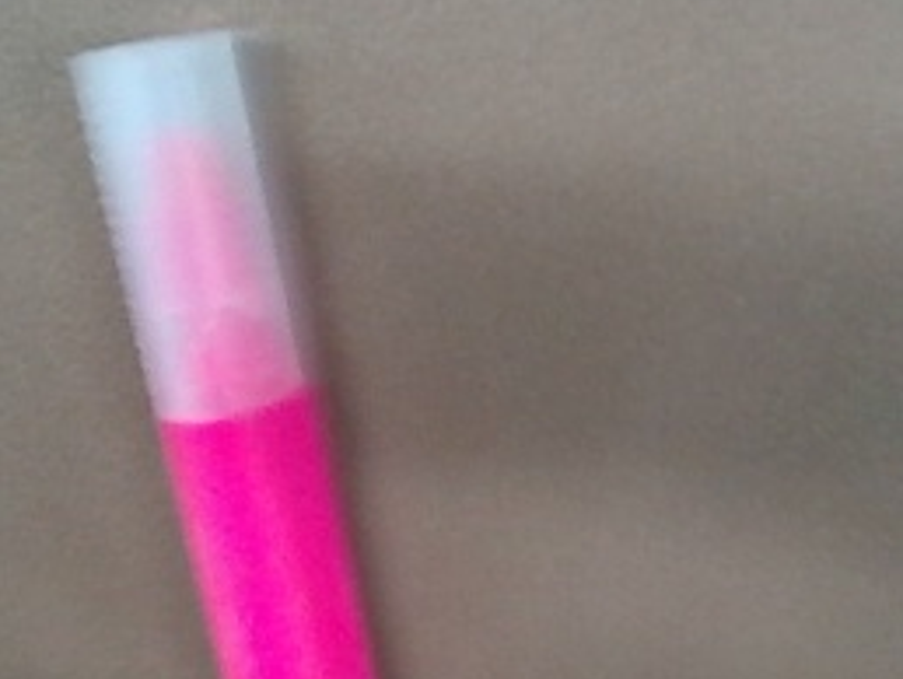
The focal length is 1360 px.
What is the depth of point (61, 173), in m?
0.137
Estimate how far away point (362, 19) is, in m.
0.130
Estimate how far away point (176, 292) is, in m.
0.130
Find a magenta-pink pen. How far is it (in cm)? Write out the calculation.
Pixel: (187, 194)
Endpoints: (211, 632), (357, 597)
Size in pixels = sqrt((357 - 211)^2 + (632 - 597)^2) = 150 px
Actual size: about 1.5 cm
Depth = focal length * actual size / size in pixels = 1360 * 1.5 / 150 = 13.6 cm
